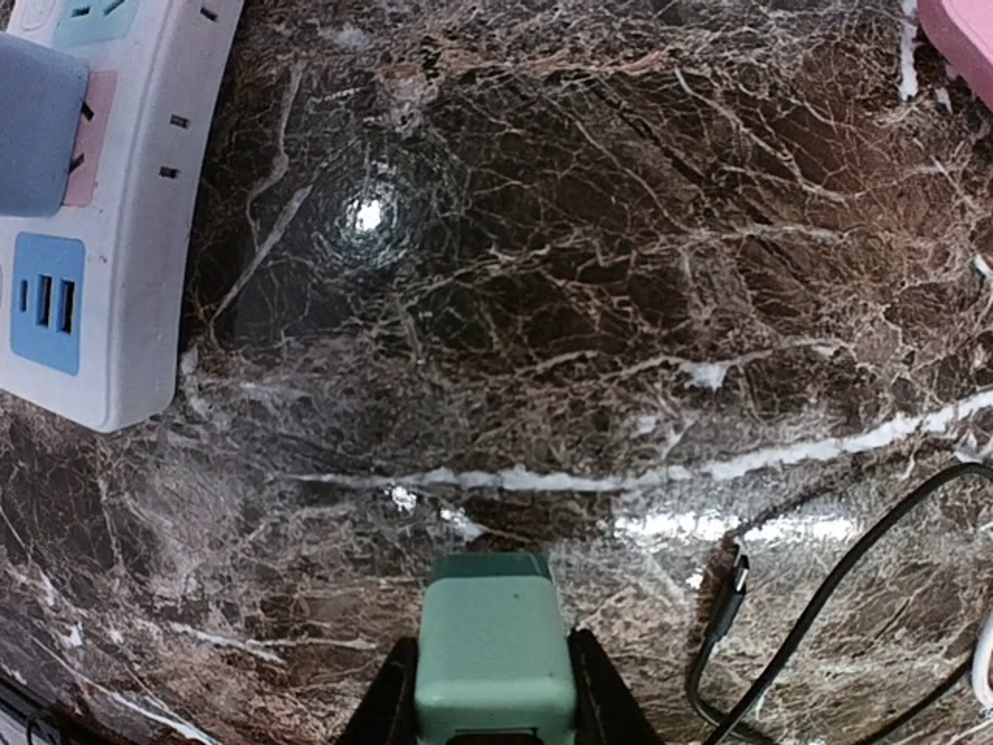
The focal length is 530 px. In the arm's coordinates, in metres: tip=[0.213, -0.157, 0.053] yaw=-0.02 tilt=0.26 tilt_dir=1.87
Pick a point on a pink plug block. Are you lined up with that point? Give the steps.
Pink plug block: at (101, 89)
Going straight down, the gripper lands at: (496, 656)
Error right in the image ≈ -0.093 m
Error up in the image ≈ 0.122 m
Image right, in the arm's axes = (cos(yaw), sin(yaw)) = (cos(-0.02), sin(-0.02)) = (1.000, -0.020)
Image up, in the arm's axes = (-sin(yaw), cos(yaw)) = (0.020, 1.000)
Move = error right × image right + error up × image up = -0.093 × (1.000, -0.020) + 0.122 × (0.020, 1.000) = (-0.091, 0.124) m
New position = tip + move = (0.213, -0.157) + (-0.091, 0.124) = (0.122, -0.033) m
Length of the move = √((-0.091)² + 0.124²) = 0.154 m
Lined up (within 0.02 m)? 0.154 ≥ 0.02, so no
